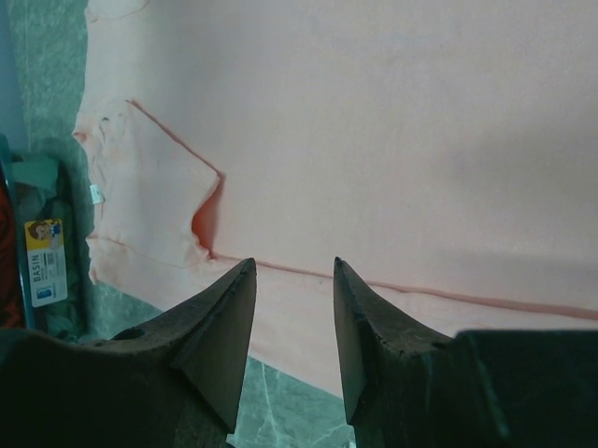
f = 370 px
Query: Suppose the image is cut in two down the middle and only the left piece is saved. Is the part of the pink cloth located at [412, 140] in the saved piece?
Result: No
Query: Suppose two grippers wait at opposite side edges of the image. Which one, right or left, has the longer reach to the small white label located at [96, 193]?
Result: Right
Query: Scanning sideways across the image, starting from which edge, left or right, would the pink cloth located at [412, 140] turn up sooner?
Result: Right
